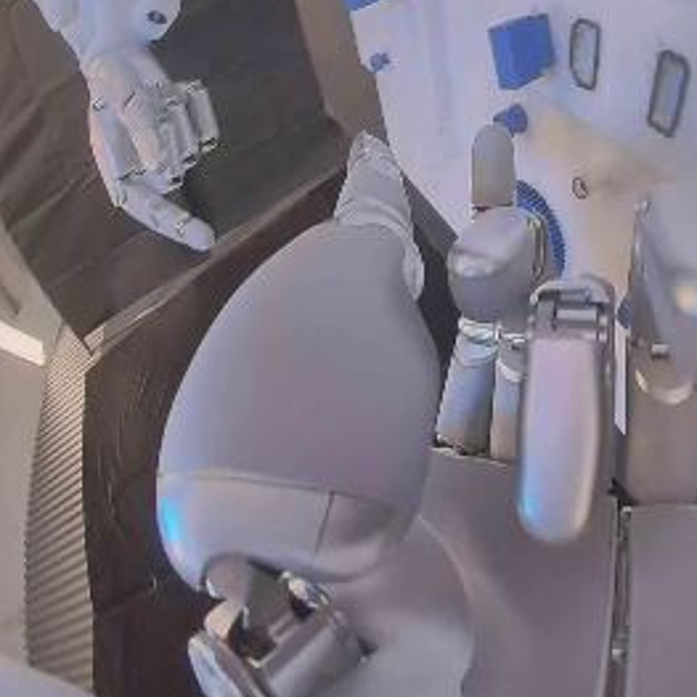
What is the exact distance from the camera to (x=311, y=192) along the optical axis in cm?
124.7

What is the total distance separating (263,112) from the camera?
1.086m

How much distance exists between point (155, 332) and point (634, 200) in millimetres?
1361

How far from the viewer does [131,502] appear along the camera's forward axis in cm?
94.6

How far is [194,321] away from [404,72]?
1066 millimetres

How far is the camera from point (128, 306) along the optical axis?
1264 mm

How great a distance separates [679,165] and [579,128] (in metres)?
0.056

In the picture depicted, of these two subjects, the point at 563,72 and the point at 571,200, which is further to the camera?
the point at 571,200

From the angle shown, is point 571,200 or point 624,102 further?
point 571,200

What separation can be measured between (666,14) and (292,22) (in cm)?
116.3

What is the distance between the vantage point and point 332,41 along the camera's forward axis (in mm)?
430

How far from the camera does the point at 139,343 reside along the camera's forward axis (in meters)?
1.222

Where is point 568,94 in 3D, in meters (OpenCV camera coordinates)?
(0.089, -0.083, 0.111)

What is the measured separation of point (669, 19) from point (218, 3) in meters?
1.111

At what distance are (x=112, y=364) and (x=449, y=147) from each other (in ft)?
4.559

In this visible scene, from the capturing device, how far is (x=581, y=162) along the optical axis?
5.18 inches

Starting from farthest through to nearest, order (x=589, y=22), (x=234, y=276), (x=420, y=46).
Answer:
(x=234, y=276) > (x=420, y=46) > (x=589, y=22)

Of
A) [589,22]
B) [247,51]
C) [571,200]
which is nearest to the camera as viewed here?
[589,22]

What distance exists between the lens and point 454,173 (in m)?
0.269

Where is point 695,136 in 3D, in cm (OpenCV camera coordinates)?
(10.6, -4.8, 6.6)

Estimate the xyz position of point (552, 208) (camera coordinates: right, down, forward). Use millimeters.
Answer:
(113, -60, 169)

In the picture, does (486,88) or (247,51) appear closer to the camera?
(486,88)

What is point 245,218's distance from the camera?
1.322 m
